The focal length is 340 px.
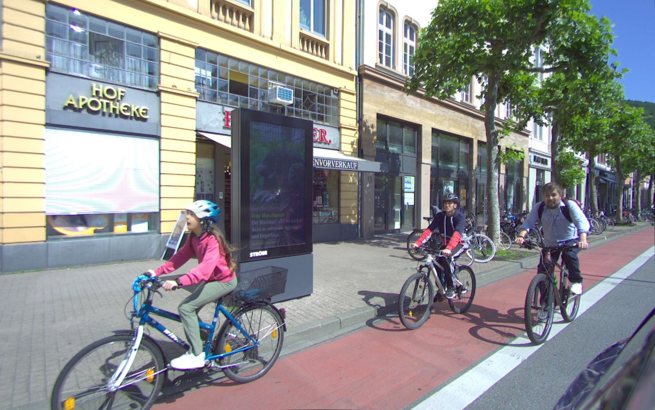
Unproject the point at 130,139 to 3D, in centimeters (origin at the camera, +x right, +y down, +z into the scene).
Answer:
(-434, -133, 761)

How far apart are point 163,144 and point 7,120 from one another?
2.71 metres

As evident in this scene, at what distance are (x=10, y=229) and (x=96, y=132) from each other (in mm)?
2342

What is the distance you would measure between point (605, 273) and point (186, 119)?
10.1m

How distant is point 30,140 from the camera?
6404 millimetres

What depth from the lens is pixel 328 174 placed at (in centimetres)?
1190

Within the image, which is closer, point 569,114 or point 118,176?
point 118,176

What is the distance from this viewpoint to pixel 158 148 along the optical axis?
8.03m

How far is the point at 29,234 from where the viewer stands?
253 inches

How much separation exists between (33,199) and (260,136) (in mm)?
5083

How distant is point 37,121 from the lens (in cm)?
646

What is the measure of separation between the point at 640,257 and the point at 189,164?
40.7 feet

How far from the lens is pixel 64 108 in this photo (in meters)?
6.79

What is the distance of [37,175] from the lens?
6491 millimetres

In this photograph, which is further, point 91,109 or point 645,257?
point 645,257

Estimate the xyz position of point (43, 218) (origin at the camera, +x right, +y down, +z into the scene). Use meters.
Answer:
(-5.41, 0.32, 6.57)

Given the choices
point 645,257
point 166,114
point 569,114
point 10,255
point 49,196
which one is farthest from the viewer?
point 569,114

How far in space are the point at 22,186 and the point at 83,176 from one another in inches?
38.8

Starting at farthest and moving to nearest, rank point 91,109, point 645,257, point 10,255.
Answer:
point 645,257 → point 91,109 → point 10,255

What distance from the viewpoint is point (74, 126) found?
272 inches

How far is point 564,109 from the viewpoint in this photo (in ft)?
40.7

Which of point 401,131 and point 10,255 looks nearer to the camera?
point 10,255

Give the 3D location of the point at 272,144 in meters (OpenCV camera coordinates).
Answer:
(-0.70, -0.76, 4.69)
